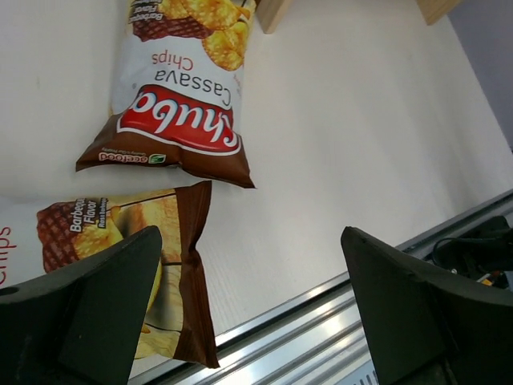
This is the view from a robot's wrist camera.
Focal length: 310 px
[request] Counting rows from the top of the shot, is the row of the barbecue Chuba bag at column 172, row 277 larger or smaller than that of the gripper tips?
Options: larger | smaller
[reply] larger
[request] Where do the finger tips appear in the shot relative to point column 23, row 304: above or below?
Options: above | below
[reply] above
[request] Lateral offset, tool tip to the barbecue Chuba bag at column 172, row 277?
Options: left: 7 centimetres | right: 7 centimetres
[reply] left: 7 centimetres
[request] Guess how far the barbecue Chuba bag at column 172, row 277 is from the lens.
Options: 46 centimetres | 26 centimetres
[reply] 26 centimetres
